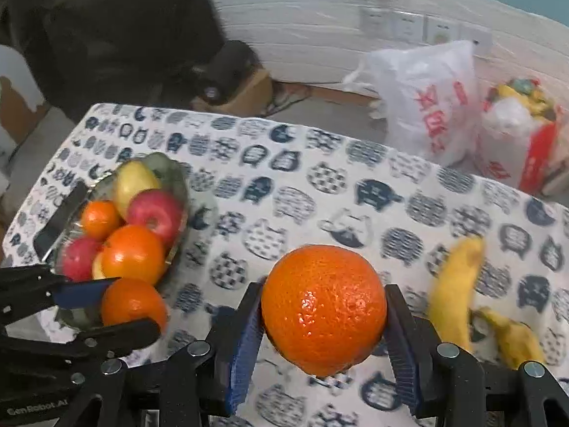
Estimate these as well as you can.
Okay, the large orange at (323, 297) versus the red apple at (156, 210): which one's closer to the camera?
large orange
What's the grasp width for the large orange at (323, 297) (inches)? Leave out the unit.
1.6
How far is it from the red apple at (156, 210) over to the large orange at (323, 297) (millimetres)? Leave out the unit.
256
